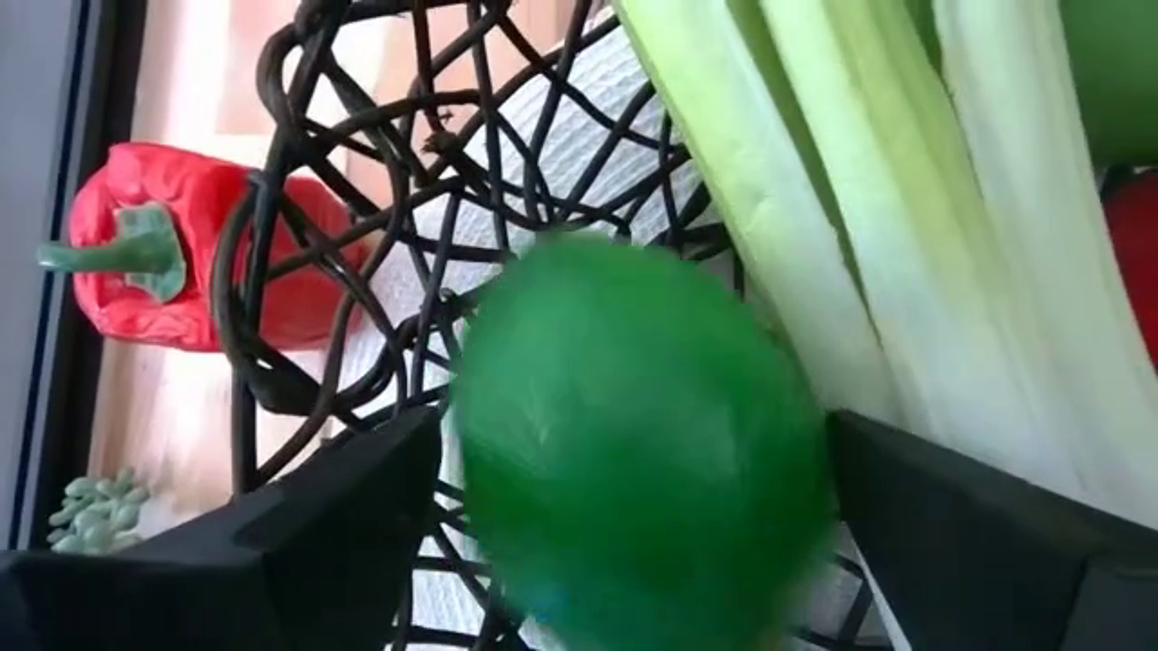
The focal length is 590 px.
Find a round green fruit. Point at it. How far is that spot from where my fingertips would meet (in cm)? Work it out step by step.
Where the fingertips would meet: at (638, 434), depth ≈ 11.0 cm
Round green fruit: at (632, 378), depth ≈ 8.9 cm
Forward = object depth − fingertip depth = 8.9 − 11.0 = -2.1 cm
Right of the fingertips ≈ -0.3 cm
Down from the fingertips ≈ -1.2 cm
Straight-line distance = √(forward² + right² + down²) = √((-2.1)² + (-0.3)² + (-1.2)²) = 2.4 cm
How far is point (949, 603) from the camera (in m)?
0.077
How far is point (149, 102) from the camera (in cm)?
27.2
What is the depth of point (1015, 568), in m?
0.066
